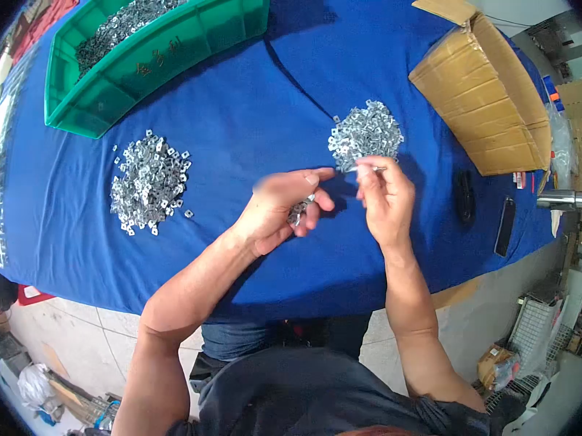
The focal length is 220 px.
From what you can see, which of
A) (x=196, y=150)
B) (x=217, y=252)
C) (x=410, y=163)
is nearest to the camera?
(x=217, y=252)

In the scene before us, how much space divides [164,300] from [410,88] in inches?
22.41

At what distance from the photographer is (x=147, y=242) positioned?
0.323 m

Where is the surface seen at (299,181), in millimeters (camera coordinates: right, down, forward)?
(11, -45, 277)

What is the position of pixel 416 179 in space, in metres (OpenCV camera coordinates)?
(0.226, -0.069, 0.356)

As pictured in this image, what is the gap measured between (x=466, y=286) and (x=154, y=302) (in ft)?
5.694

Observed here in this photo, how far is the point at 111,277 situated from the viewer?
1.047 feet

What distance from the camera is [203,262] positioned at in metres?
0.283

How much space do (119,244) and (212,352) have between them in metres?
0.310

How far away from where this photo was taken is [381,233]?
0.883 feet

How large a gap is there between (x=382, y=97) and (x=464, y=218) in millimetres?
302

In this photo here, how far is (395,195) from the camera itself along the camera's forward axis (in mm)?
247

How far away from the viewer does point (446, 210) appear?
0.361 m

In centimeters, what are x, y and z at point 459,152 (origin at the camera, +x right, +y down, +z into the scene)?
(35.6, -13.9, 36.0)

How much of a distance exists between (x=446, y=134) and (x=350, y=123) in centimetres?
22.3

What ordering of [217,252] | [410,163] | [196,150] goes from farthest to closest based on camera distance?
1. [410,163]
2. [196,150]
3. [217,252]

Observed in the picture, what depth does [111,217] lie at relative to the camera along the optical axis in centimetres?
30.8

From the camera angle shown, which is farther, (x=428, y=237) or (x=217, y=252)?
(x=428, y=237)

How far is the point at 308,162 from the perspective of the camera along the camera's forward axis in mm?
338

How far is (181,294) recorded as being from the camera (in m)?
0.273

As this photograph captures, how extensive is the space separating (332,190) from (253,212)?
0.133 meters
